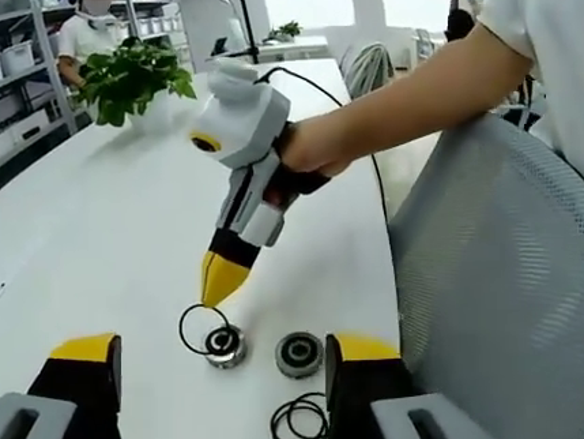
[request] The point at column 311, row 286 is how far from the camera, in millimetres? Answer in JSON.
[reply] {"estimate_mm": 312}
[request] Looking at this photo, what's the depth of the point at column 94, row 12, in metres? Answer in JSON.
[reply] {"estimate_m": 1.077}
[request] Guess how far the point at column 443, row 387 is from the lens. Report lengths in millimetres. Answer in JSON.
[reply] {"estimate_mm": 205}
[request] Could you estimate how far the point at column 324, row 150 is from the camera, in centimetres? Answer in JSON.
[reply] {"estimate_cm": 24.3}
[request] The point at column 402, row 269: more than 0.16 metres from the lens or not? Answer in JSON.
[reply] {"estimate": true}
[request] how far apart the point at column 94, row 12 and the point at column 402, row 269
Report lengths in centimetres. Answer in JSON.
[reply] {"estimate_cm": 194.9}
